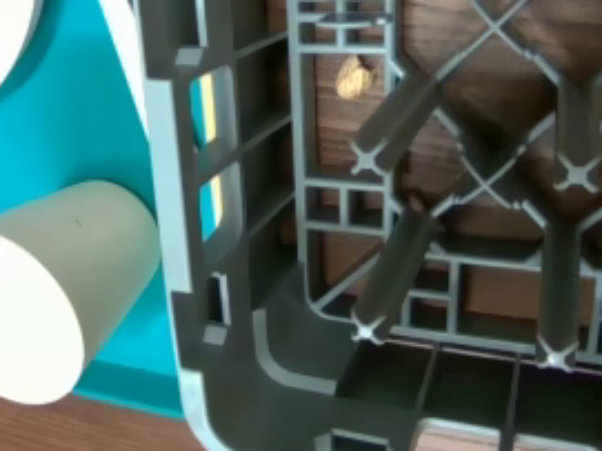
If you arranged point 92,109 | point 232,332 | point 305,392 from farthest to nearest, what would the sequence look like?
point 92,109 → point 305,392 → point 232,332

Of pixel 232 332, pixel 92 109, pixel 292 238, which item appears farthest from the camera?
pixel 92 109

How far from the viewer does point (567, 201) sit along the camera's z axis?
0.27 metres

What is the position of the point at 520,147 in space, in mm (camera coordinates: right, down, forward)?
(74, -26, 246)

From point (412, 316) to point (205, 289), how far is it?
98mm

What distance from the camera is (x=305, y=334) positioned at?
0.965 feet

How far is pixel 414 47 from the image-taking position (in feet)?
0.87

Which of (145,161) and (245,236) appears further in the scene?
(145,161)

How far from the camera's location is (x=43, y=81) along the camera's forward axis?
1.076 ft

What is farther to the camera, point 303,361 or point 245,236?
point 303,361

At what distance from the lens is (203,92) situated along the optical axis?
22.2 centimetres

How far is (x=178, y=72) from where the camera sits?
0.655 feet

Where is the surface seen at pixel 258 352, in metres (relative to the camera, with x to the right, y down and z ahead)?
(-0.016, 0.047, 0.271)

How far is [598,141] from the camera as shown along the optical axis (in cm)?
17.9

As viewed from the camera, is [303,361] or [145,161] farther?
[145,161]

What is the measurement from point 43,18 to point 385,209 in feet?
0.57

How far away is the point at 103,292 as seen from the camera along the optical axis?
0.28 metres

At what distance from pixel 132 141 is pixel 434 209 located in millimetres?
140

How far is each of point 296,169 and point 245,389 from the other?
3.39 inches

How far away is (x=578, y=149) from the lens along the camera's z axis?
0.17 metres

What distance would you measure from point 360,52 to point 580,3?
7.5 centimetres

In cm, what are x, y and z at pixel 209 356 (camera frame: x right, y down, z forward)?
(-3.1, 4.4, 24.2)

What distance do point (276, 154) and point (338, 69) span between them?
0.04 m
